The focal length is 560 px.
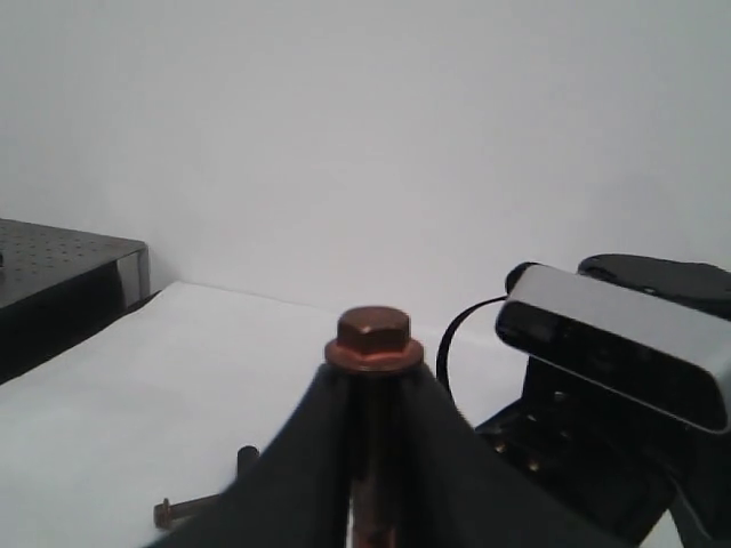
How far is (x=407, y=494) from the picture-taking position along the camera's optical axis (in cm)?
9.6

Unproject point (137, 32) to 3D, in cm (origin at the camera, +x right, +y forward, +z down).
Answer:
(-28.9, 72.0, -27.5)

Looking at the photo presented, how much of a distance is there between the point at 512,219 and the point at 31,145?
2.244 feet

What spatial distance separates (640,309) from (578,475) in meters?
0.06

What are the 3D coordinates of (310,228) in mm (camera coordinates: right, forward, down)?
(-75, 749, -28)

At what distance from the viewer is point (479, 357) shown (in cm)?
69.0

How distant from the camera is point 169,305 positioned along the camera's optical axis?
76.4cm

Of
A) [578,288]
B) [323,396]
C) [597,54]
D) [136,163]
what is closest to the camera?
[323,396]

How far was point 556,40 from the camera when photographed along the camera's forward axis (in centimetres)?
60.2

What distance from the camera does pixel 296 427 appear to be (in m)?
0.09

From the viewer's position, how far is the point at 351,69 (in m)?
0.67

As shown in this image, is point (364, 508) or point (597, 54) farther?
point (597, 54)

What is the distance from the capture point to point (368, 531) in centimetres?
11.3

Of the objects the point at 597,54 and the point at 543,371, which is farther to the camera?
the point at 597,54

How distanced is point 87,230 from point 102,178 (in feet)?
0.30

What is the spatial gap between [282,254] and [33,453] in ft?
1.25

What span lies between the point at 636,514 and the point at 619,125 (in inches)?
20.29

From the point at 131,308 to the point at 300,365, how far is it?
0.28m

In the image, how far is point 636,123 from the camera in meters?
0.61

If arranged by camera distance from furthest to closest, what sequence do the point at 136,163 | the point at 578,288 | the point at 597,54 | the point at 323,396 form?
the point at 136,163 → the point at 597,54 → the point at 578,288 → the point at 323,396

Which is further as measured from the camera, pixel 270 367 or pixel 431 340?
pixel 431 340

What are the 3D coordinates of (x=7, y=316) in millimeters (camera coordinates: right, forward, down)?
(-380, 604, 71)

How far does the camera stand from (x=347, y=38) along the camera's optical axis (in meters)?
0.66
